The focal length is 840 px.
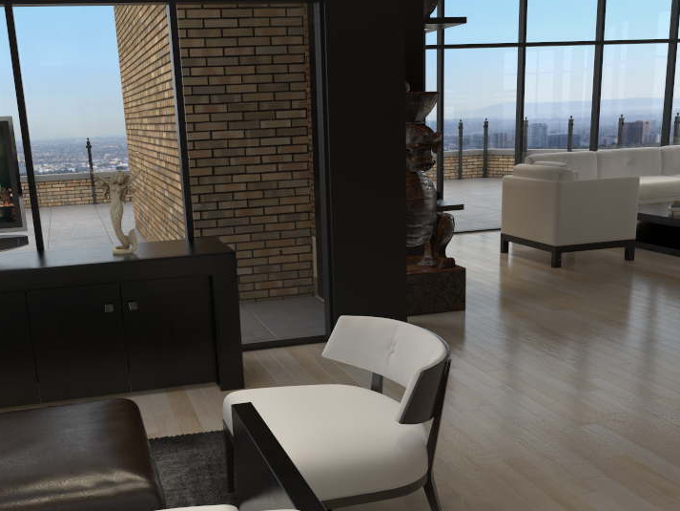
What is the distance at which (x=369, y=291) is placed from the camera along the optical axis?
5.34 meters

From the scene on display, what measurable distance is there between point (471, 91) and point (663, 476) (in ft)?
23.2

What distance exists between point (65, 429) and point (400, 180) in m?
3.16

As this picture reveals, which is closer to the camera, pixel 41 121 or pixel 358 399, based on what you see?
pixel 358 399

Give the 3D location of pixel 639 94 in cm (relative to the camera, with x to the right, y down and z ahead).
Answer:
(352, -187, 1046)

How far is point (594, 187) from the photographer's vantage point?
7.58 metres

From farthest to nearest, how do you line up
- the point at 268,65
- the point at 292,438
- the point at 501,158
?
the point at 501,158 > the point at 268,65 > the point at 292,438

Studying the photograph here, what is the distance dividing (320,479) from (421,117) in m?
4.04

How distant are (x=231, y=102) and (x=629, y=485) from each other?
3078mm

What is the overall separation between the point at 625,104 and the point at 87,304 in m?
7.99

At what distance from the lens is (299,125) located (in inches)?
203

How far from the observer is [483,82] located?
9.82 metres

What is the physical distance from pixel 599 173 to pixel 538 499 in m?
7.53

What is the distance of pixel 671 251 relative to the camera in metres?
7.98

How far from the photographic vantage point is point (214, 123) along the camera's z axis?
16.4ft

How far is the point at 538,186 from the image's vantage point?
7.77 m

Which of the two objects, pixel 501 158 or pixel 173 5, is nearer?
pixel 173 5

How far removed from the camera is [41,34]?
4.64m

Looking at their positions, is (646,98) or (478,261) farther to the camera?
(646,98)

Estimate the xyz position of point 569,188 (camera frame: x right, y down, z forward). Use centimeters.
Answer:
(198, -56, 751)

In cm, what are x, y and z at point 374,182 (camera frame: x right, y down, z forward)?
(21, -43, 525)

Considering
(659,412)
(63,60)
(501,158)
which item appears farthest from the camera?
(501,158)

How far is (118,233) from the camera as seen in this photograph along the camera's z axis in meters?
4.37
